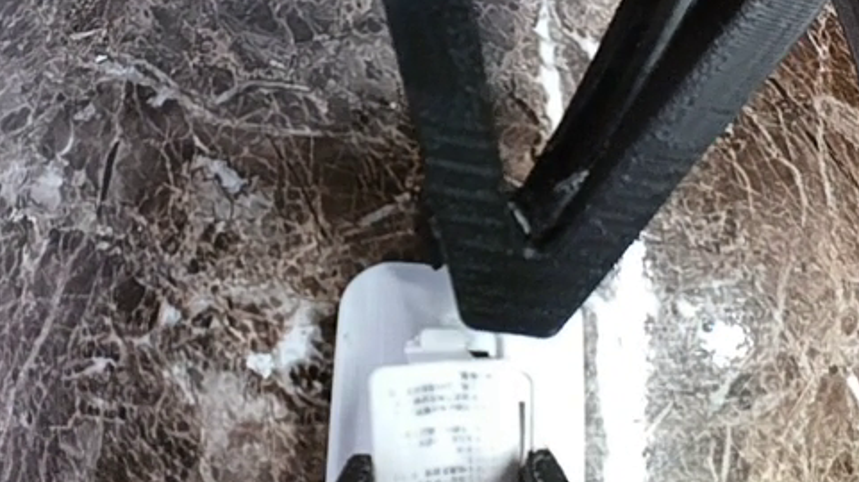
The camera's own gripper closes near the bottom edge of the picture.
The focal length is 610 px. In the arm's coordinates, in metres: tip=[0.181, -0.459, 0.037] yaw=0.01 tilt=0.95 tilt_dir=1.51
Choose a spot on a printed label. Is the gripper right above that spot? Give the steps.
Printed label: pixel (445, 456)
Where the gripper would land: (453, 478)
Offset right in the image ≈ -0.002 m
Offset up in the image ≈ 0.004 m
Image right, in the arm's axes = (cos(yaw), sin(yaw)) = (cos(0.01), sin(0.01)) = (1.000, 0.010)
Image up, in the arm's axes = (-sin(yaw), cos(yaw)) = (-0.010, 1.000)
Move = offset right * image right + offset up * image up = -0.002 * (1.000, 0.010) + 0.004 * (-0.010, 1.000) = (-0.002, 0.004) m
New position = tip + move = (0.181, -0.459) + (-0.002, 0.004) = (0.179, -0.455) m
Distance to move = sqrt((-0.002)^2 + 0.004^2) = 0.004 m
Lined up (within 0.02 m)? 0.004 < 0.02, so yes
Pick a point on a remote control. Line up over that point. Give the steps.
Remote control: pixel (391, 322)
Where the gripper would land: (453, 478)
Offset right in the image ≈ -0.011 m
Offset up in the image ≈ 0.030 m
Image right, in the arm's axes = (cos(yaw), sin(yaw)) = (cos(0.01), sin(0.01)) = (1.000, 0.010)
Image up, in the arm's axes = (-sin(yaw), cos(yaw)) = (-0.010, 1.000)
Move = offset right * image right + offset up * image up = -0.011 * (1.000, 0.010) + 0.030 * (-0.010, 1.000) = (-0.011, 0.030) m
New position = tip + move = (0.181, -0.459) + (-0.011, 0.030) = (0.170, -0.429) m
Distance to move = sqrt((-0.011)^2 + 0.030^2) = 0.032 m
Already lined up (within 0.02 m)? 0.032 >= 0.02, so no
